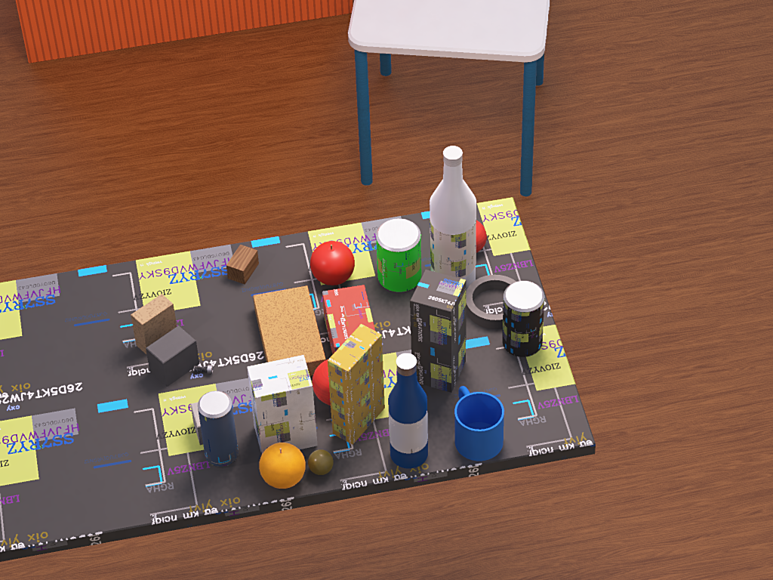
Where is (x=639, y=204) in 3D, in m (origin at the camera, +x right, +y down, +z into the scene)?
(0.594, -0.202, 4.979)

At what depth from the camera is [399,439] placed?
3275 mm

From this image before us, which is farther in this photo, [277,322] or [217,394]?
[277,322]

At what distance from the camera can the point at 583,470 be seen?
4.48 meters

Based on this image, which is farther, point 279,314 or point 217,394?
point 279,314

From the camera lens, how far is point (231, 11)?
5356 millimetres

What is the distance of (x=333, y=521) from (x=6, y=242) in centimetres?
111.8

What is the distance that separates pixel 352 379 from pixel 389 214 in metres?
1.76

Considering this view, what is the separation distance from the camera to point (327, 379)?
11.033 ft

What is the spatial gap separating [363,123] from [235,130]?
430 millimetres

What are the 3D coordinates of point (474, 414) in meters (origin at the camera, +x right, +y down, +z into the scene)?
(0.140, 0.199, 3.362)

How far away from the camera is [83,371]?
136.71 inches

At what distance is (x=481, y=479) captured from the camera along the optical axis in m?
4.47

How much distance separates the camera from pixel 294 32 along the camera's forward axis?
5.40 meters

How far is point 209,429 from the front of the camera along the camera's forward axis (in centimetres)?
326.2

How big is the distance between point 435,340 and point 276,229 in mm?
1667

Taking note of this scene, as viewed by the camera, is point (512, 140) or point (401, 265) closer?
point (401, 265)
